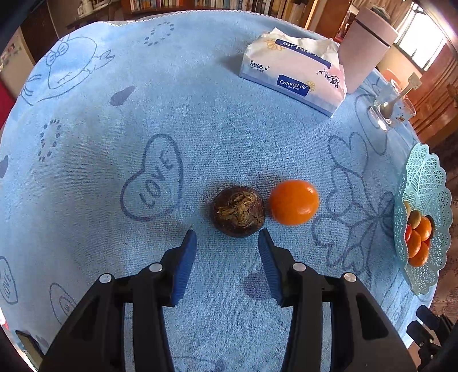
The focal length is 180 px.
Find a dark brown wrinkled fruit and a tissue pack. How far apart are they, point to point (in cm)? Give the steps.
Dark brown wrinkled fruit: at (237, 212), depth ~ 12.0 cm
Tissue pack: at (302, 69), depth ~ 14.6 cm
Difference across the image ~ 16.4 cm
Depth difference = 14.6 - 12.0 = 2.6 cm
Straight-line distance = sqrt(difference across the image**2 + depth difference**2) = sqrt(16.4**2 + 2.6**2) = 16.6 cm
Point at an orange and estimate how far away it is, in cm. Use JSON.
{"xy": [294, 199], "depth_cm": 12.2}
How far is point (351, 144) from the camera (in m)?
0.173
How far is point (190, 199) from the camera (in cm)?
14.3
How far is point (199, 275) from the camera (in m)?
0.127
